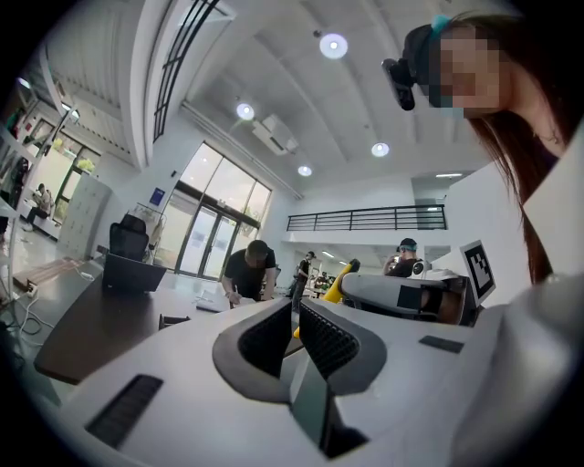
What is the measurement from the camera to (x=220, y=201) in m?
4.429

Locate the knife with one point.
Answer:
(334,293)

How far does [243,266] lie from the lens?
3.916 feet

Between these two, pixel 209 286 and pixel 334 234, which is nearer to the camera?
pixel 209 286

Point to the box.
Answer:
(173, 322)

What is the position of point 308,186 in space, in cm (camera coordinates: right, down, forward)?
(77.0, -225.0, 664.6)

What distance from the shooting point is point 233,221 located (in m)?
4.834

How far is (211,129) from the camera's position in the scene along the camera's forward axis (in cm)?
347.5

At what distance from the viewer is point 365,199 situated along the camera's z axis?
465.2 cm

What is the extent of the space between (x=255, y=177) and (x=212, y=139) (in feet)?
7.252

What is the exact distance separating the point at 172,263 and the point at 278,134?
5.122 metres

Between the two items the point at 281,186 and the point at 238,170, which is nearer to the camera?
the point at 238,170

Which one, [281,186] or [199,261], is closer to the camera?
[199,261]

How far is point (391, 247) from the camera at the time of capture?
386.5cm

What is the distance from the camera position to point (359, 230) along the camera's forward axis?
4.409 m

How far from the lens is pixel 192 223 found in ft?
12.332

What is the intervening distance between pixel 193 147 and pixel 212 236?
3000mm

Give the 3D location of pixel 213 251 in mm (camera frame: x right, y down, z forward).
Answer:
(-2707, 666, 4246)

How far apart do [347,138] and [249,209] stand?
4.618 m
